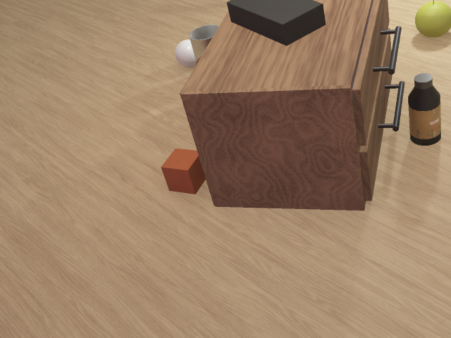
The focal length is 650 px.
farther from lens, the bottle seen at (424,111) or the ball seen at (185,54) - the ball
distance the ball seen at (185,54) to the cube seen at (183,171) - 46.7 centimeters
the box seen at (278,17) depth - 106.5 centimeters
the spot at pixel (225,208) → the bottle seen at (424,111) length - 38.1 centimeters
the cube seen at (183,171) depth - 117.0 centimeters
